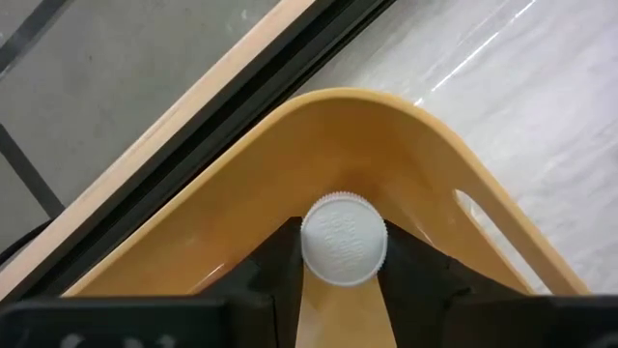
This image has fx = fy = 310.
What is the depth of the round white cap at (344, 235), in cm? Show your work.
True span ≈ 2.7 cm
Edge pixels: (344, 191), (344, 286)
Apparent span = 286 − 191 = 95 px
Distance from the camera = focal length × true span / apparent span = 310 × 2.7 / 95 = 8.8 cm
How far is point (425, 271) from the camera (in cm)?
6.9
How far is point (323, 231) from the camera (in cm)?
9.0
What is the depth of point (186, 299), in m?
0.036
